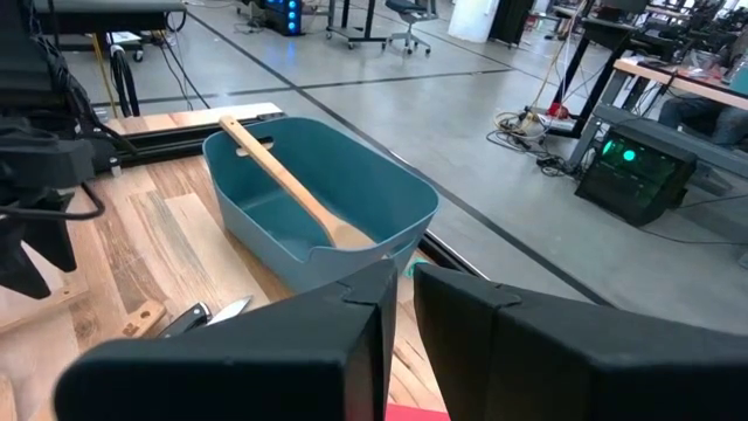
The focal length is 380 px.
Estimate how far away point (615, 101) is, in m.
2.786
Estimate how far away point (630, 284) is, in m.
1.984
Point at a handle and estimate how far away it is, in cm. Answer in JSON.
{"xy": [242, 136], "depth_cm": 48.6}
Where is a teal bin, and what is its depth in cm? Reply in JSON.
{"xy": [367, 188], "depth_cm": 53.8}
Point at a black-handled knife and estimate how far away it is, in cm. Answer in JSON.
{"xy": [195, 317], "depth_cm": 38.8}
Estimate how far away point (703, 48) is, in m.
2.582
